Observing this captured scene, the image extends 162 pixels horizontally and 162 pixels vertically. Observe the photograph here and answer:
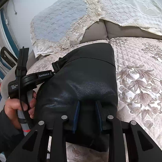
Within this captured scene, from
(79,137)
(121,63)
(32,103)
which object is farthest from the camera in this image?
(121,63)

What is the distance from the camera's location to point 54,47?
1.803 feet

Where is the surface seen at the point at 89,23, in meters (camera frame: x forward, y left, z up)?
(0.395, -0.048, 0.382)

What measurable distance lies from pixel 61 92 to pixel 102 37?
50.5 centimetres

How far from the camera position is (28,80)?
11.5 centimetres

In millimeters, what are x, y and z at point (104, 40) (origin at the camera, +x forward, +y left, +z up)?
(442, -149, 268)

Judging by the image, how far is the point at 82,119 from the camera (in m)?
0.093

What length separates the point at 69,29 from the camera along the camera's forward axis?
446 millimetres

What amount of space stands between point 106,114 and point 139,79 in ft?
0.447

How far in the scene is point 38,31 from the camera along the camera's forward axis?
534 millimetres

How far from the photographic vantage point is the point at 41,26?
502 millimetres

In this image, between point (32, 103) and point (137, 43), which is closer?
point (32, 103)

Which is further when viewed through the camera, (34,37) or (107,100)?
(34,37)

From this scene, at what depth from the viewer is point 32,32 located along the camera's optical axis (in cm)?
55.8

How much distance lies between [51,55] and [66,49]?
0.135 m

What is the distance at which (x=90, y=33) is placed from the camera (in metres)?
0.444

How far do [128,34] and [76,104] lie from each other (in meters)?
0.525
